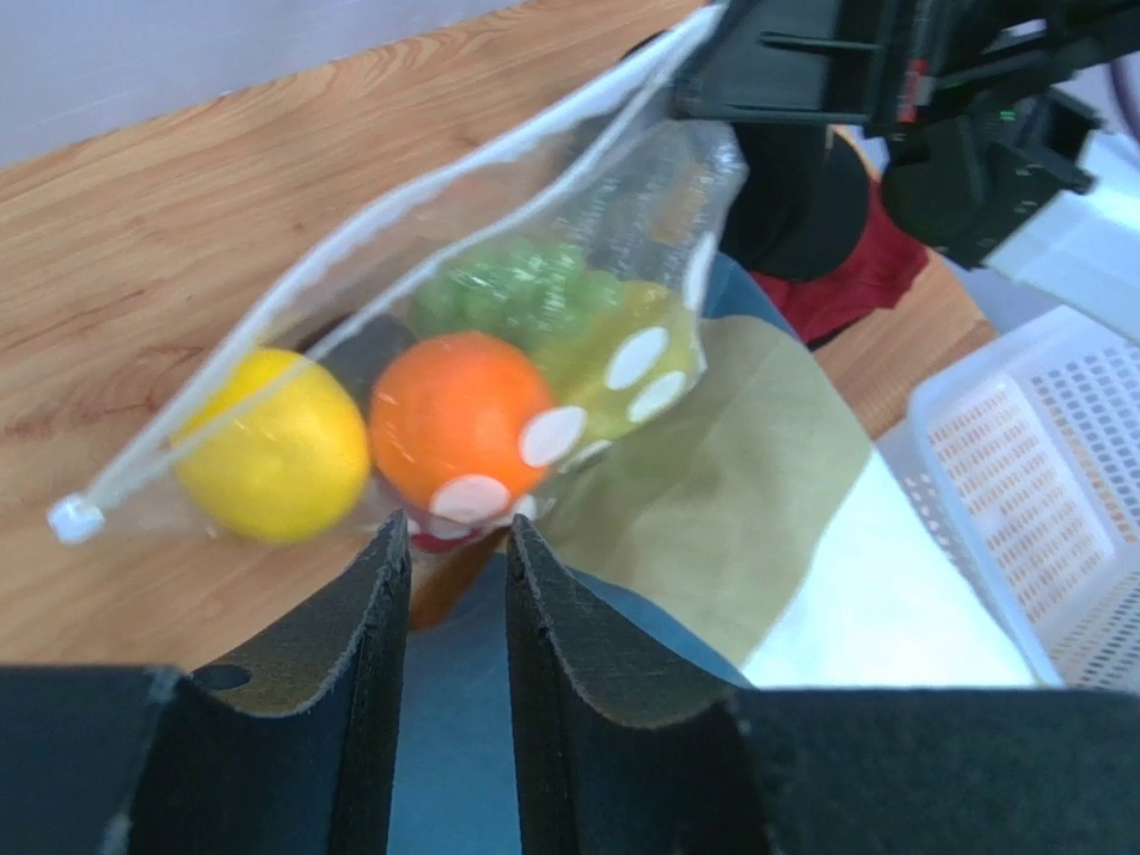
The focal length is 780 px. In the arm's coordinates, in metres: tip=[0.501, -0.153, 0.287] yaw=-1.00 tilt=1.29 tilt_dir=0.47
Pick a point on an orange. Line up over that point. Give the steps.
Orange: at (459, 392)
Spot straight below the gripper: (268, 670)
Error right in the picture ≈ 0.028 m
Error up in the picture ≈ 0.072 m
Picture right, in the arm's axes = (cos(yaw), sin(yaw)) = (cos(-1.00), sin(-1.00)) = (0.540, -0.841)
Picture up, in the arm's axes = (-sin(yaw), cos(yaw)) = (0.841, 0.540)
Move = error right × picture right + error up × picture up = 0.028 × (0.540, -0.841) + 0.072 × (0.841, 0.540) = (0.076, 0.015) m
Goal = tip + move = (0.501, -0.153) + (0.076, 0.015) = (0.577, -0.138) m
Length of the move = √(0.076² + 0.015²) = 0.077 m
Lined up already (within 0.02 m)? 0.077 ≥ 0.02, so no
